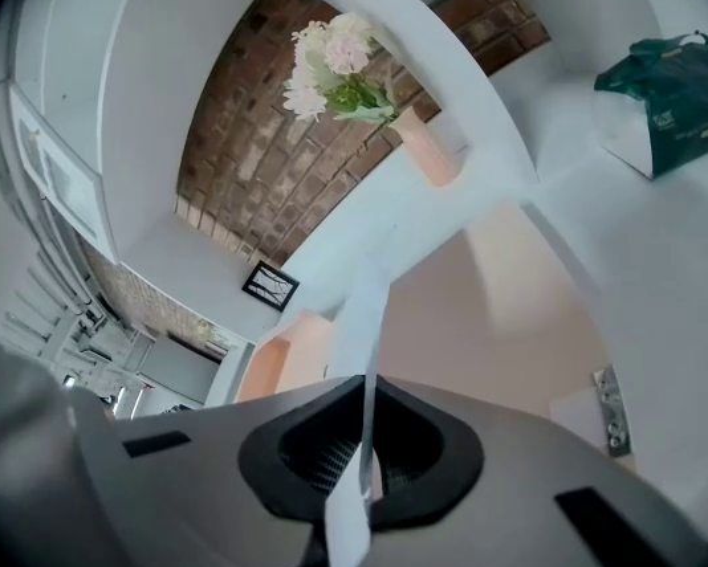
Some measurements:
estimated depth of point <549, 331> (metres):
0.094
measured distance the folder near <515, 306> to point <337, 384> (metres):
0.135
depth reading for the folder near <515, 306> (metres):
0.122
